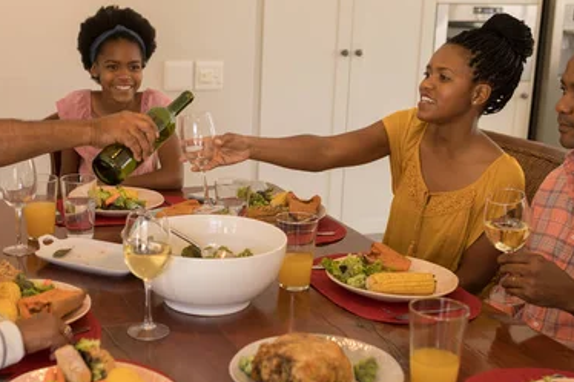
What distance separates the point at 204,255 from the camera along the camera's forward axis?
1.47m

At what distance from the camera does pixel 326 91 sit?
407 cm

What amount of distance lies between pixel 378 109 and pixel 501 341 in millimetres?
2917

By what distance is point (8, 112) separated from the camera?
343 centimetres

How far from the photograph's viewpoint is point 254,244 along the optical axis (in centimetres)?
157

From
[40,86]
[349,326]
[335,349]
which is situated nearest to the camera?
[335,349]

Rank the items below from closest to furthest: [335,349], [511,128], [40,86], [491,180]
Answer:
[335,349]
[491,180]
[40,86]
[511,128]

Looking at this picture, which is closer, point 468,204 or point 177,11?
point 468,204

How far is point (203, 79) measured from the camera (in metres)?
3.74

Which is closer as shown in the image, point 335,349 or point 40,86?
point 335,349

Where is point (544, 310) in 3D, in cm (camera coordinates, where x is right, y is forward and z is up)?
(56, 177, -26)

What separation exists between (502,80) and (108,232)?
1.11 meters

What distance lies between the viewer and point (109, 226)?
202 cm

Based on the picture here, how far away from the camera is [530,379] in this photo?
123 centimetres

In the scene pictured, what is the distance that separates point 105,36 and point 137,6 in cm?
87

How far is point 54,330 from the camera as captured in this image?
3.99ft

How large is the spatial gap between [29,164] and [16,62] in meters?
1.77

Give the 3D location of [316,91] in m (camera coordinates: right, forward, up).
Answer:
(0.15, 4.04, 0.51)

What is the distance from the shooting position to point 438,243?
210cm

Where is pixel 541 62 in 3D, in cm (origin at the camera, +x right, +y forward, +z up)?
(139, 447, 71)

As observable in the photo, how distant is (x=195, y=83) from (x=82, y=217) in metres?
1.99

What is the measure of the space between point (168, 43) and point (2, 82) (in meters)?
0.78

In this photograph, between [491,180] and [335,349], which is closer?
[335,349]
